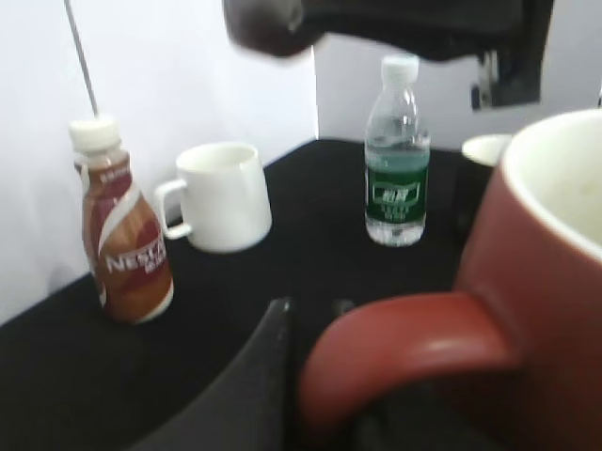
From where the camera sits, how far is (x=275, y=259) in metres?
0.441

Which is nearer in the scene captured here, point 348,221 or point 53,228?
point 53,228

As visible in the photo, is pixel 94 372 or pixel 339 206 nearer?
pixel 94 372

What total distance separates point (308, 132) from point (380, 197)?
346 millimetres

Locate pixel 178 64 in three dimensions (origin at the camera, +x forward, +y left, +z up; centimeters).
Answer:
(50.1, 13.2, 15.7)

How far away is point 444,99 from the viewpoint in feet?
2.222

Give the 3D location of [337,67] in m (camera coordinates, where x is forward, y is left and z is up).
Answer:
(0.728, -0.057, 0.225)

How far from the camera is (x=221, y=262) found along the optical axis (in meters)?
0.442

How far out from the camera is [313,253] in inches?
17.64

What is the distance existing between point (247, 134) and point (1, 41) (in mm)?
316

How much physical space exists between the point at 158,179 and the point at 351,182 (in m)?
0.240

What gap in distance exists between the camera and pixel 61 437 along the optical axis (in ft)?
0.905

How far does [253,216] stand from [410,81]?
19.5 cm

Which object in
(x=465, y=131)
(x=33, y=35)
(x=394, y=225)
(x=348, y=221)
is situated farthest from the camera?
(x=465, y=131)

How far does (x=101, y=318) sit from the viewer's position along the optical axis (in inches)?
14.80

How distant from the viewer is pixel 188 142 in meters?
0.533

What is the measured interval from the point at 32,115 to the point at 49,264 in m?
0.129

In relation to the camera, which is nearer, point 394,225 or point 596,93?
point 394,225

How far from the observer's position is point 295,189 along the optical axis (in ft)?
1.932

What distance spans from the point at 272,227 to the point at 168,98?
0.178 m

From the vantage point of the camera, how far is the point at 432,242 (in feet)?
1.493

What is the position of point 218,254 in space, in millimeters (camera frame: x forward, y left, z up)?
(456, 81, -44)

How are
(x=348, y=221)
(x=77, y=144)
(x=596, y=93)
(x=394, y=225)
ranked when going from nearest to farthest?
(x=77, y=144) → (x=394, y=225) → (x=348, y=221) → (x=596, y=93)
